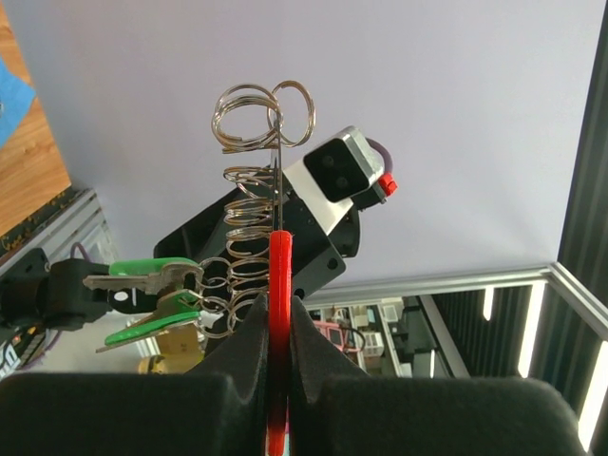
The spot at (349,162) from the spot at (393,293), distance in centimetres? 66.6
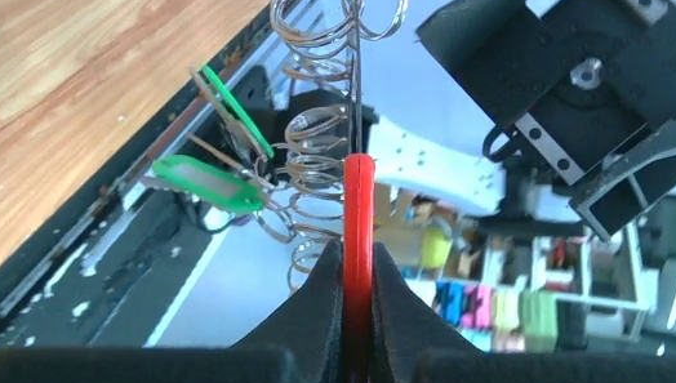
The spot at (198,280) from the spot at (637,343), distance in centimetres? 426.2
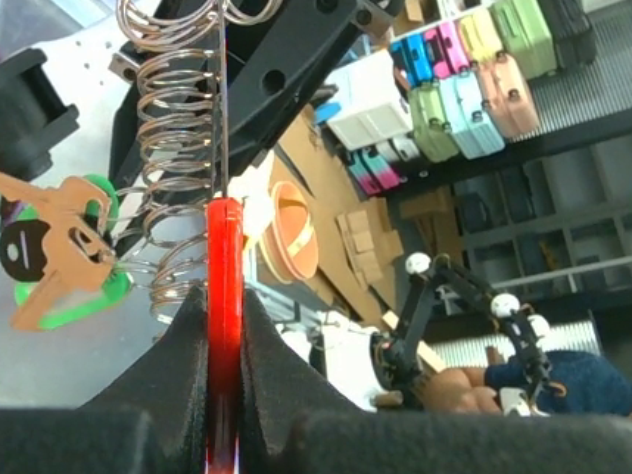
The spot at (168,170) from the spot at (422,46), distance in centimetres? 383.4
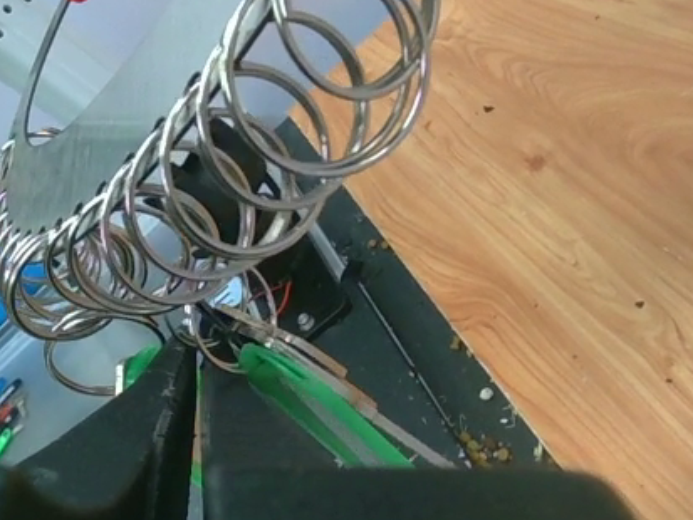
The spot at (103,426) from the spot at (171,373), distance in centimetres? 2.3
